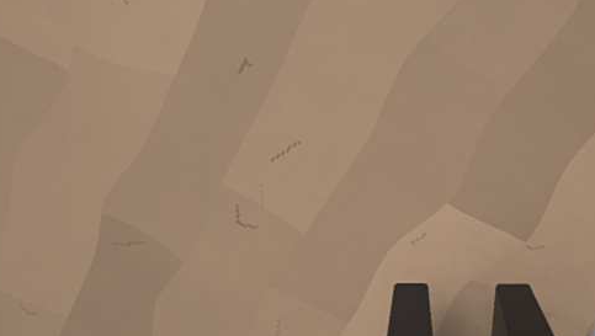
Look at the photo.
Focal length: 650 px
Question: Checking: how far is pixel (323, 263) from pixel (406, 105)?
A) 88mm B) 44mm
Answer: B)

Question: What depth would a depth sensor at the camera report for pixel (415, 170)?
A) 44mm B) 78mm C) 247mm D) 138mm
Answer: D)

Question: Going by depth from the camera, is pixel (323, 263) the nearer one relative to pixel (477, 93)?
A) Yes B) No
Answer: B)

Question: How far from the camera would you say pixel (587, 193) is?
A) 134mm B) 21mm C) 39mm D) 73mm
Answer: A)

